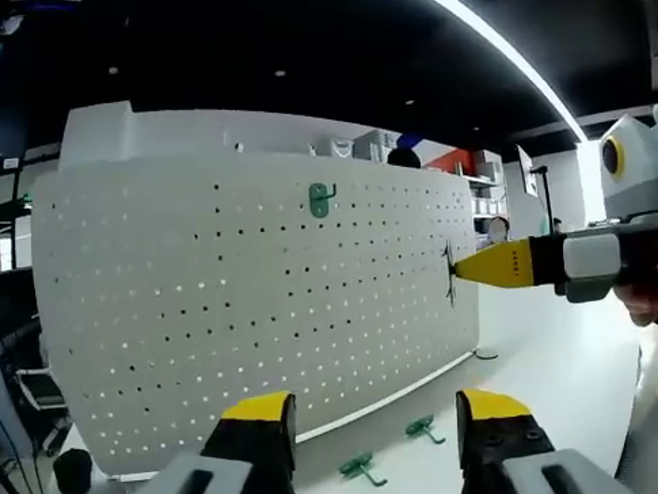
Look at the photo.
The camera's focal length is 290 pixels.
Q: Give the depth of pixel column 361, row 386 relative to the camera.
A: Pixel column 361, row 386 sits about 38.0 cm away.
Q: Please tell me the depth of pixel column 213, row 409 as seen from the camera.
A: It's about 27.9 cm away.
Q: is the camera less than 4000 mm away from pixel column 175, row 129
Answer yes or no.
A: yes
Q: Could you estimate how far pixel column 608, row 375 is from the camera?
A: The depth is 26.3 cm.
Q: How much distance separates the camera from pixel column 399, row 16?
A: Close to 179.1 cm.
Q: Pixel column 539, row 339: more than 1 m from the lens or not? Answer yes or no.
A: no
